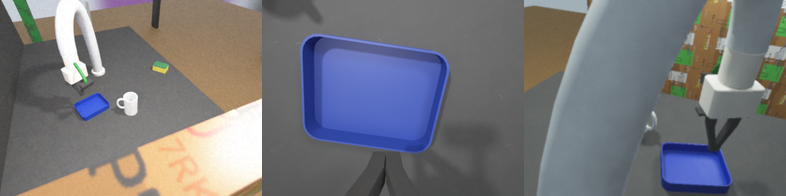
Prompt: is the point at 305,169 closer than 20 inches to the camera
Format: JSON
Response: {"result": true}

Prompt: What's the depth of the point at 386,67 in this frame (inches)? Format: JSON
Response: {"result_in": 7.8}

Prompt: need distance the tray located at 371,92 to the point at 367,42
Use inches. Format: JSON
Response: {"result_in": 2.5}

